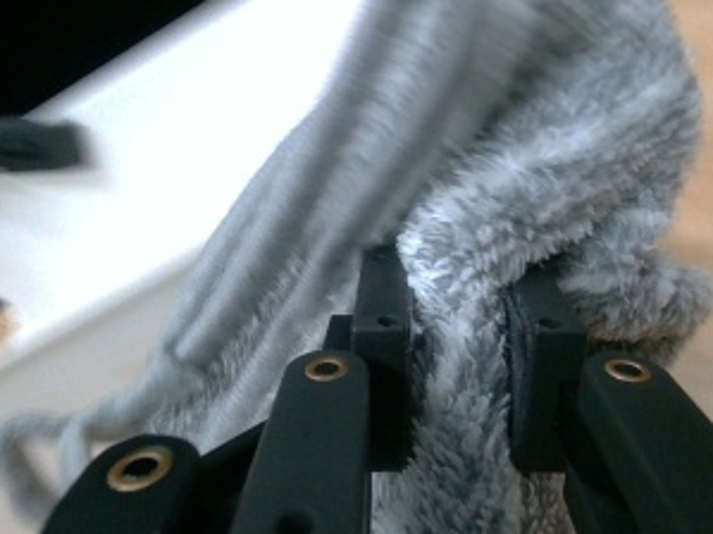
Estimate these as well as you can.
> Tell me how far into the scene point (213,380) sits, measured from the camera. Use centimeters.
11.3 centimeters
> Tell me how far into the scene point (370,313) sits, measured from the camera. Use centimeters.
7.9 centimeters
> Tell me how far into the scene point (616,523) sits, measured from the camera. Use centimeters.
5.9 centimeters
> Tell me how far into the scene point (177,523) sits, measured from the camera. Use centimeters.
5.3 centimeters
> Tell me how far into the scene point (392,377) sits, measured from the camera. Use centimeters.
7.7 centimeters
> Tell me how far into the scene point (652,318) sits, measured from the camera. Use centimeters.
8.9 centimeters
